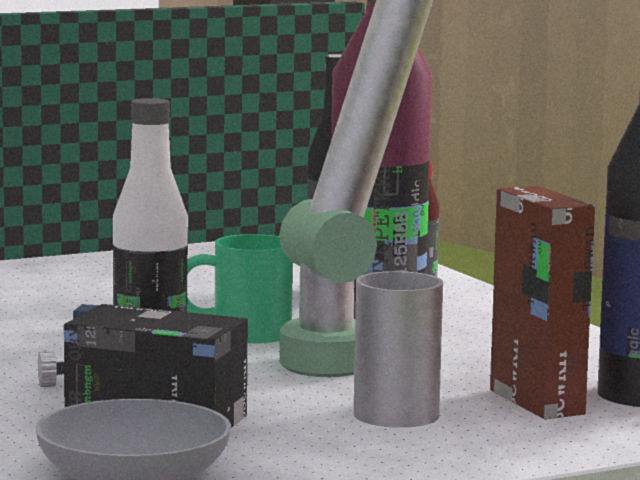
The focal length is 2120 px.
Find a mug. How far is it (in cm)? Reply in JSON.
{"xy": [398, 349], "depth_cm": 160.9}
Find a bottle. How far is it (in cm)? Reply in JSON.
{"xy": [150, 219], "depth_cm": 168.0}
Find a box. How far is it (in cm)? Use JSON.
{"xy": [542, 300], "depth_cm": 163.7}
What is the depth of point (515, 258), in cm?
167.2
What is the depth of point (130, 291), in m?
1.694
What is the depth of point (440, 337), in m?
1.631
